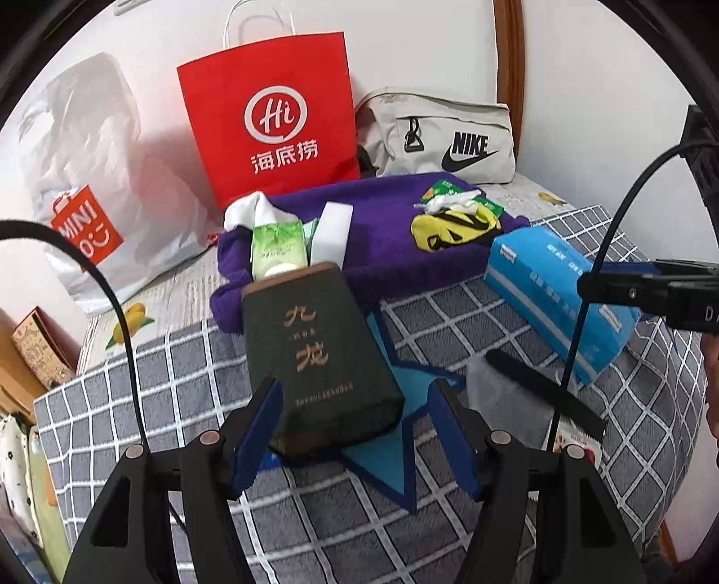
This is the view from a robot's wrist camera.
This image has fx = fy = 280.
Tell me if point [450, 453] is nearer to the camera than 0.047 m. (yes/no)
No.

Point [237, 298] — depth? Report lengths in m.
0.199 m.

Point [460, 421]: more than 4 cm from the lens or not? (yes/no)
Yes.

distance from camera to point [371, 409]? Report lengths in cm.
13.3 cm.

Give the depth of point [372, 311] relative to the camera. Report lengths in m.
0.247 m.

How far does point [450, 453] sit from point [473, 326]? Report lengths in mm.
168 mm.

